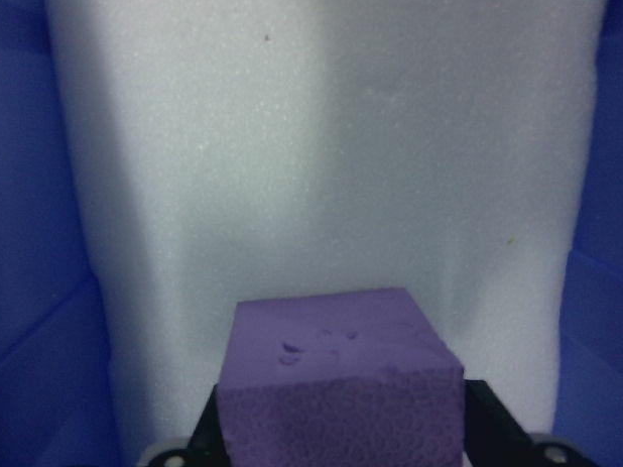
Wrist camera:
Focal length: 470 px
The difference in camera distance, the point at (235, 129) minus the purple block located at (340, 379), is 38 millimeters.
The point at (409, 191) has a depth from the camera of 166 millimeters.
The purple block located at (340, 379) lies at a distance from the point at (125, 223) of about 95 millimeters.
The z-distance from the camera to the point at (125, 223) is 164 millimeters.
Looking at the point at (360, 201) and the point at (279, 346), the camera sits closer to the point at (279, 346).
